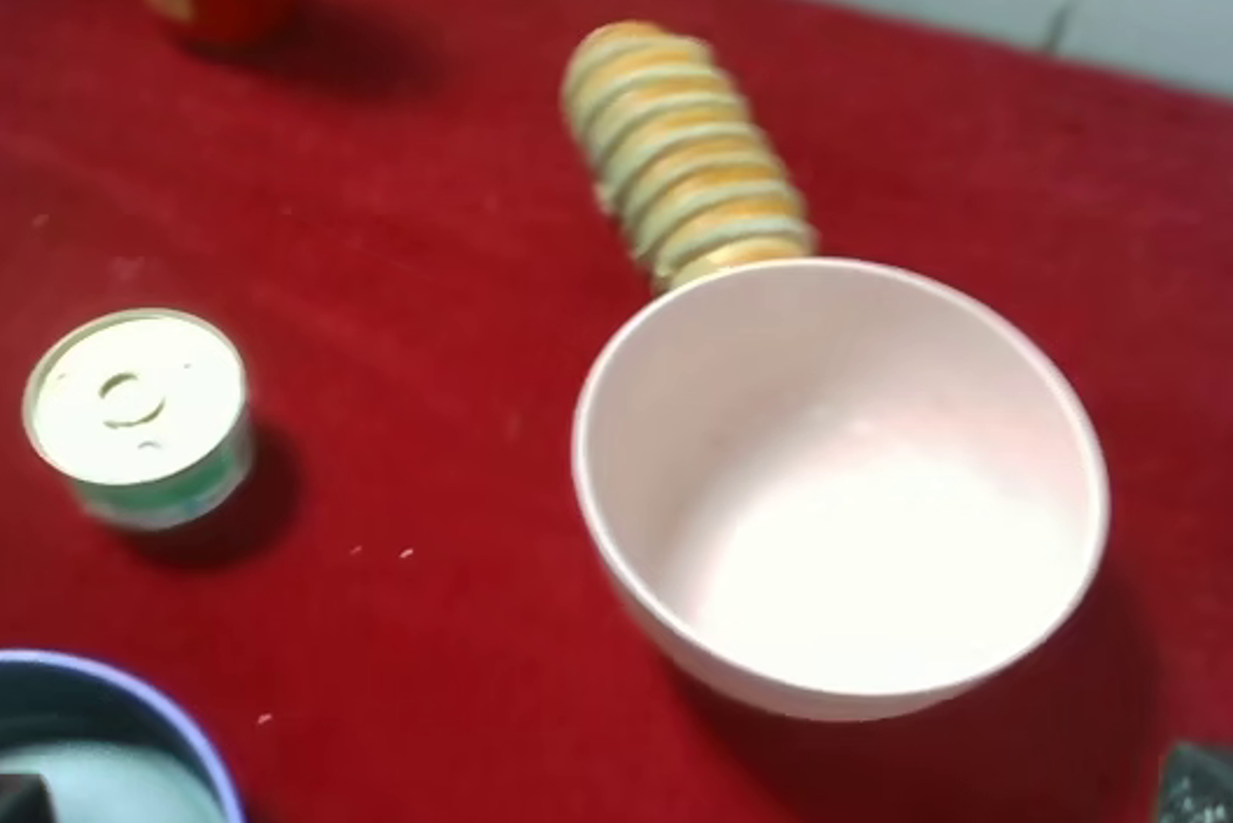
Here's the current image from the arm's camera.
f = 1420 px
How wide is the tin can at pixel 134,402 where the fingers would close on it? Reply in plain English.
From the image, the width of the tin can at pixel 134,402 is estimated at 6.5 cm.
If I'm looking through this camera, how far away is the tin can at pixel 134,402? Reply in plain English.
The tin can at pixel 134,402 has a depth from the camera of 44.6 cm.
